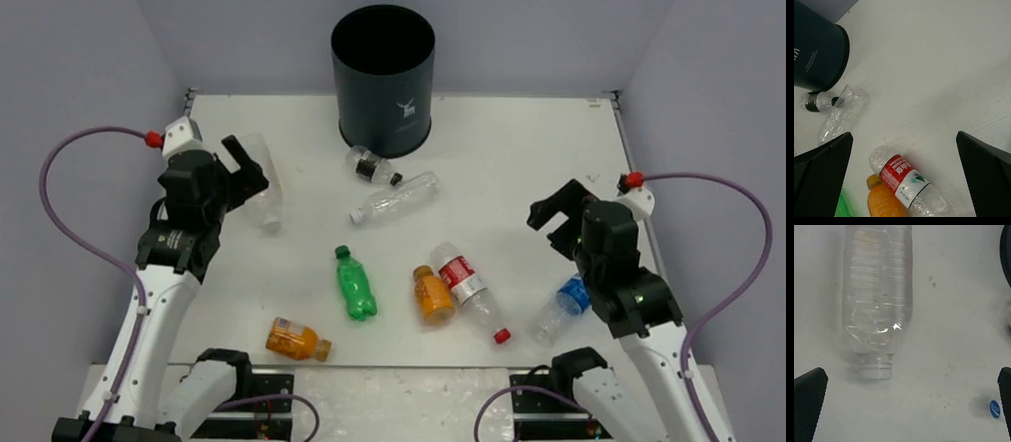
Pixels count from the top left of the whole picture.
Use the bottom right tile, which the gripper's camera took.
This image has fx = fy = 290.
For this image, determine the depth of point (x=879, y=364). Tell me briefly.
Point (x=879, y=364) sits about 377 mm away.
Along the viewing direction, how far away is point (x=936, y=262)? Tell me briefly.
Maybe 445 mm.
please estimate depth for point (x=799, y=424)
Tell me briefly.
That's 124 mm.
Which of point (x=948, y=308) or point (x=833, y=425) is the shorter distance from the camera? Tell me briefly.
Closer: point (x=833, y=425)
